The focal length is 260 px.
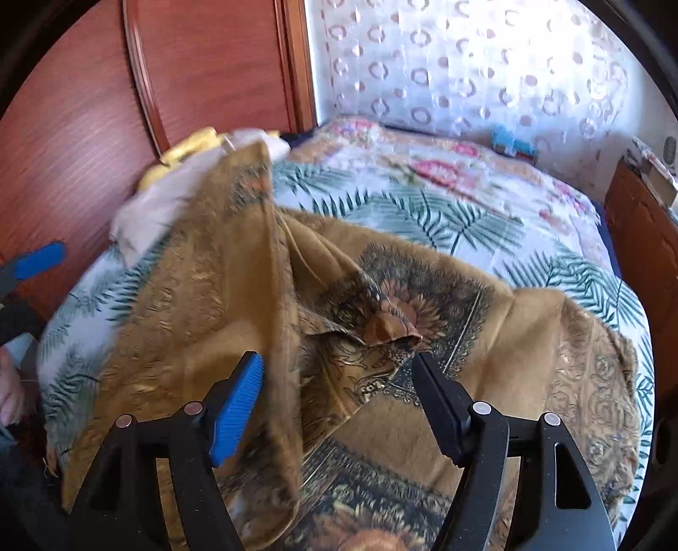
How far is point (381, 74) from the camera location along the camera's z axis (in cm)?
133.4

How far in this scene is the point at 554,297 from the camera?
0.133 meters

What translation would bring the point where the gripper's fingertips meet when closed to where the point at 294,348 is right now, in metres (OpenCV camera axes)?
(-0.022, -0.007, -0.005)

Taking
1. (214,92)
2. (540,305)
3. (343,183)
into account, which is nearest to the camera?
(540,305)

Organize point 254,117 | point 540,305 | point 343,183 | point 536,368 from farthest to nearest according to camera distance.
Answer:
point 254,117, point 343,183, point 540,305, point 536,368

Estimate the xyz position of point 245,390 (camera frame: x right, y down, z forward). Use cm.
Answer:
(-3.4, 3.8, 8.8)

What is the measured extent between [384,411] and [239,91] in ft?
3.657

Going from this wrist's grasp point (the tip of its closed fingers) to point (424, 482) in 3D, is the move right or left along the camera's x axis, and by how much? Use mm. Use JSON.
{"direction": "right", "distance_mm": 37}

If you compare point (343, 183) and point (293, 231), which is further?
point (343, 183)

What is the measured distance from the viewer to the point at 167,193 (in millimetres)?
250

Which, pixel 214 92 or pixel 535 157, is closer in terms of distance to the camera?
pixel 214 92

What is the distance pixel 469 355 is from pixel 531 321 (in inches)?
2.02

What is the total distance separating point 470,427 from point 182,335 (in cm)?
15.3

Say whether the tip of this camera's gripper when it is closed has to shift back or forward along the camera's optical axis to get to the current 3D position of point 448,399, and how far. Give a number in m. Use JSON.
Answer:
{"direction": "back", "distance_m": 0.056}

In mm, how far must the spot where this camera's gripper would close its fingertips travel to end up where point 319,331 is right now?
18

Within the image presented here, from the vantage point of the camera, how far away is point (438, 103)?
51.80 inches

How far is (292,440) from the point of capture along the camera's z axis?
100 millimetres

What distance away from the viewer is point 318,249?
6.43 inches

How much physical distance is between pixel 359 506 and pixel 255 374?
0.242 feet

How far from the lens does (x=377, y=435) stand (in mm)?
100

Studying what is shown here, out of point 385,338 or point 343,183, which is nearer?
point 385,338

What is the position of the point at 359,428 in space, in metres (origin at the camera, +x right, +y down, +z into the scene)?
(0.010, 0.061, 0.102)

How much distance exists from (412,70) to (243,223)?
71.63 inches

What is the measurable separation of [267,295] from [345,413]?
77mm

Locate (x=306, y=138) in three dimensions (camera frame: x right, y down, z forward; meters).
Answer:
(-0.131, -0.635, 0.968)

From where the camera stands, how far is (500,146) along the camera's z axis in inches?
46.73

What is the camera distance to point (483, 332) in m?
0.126
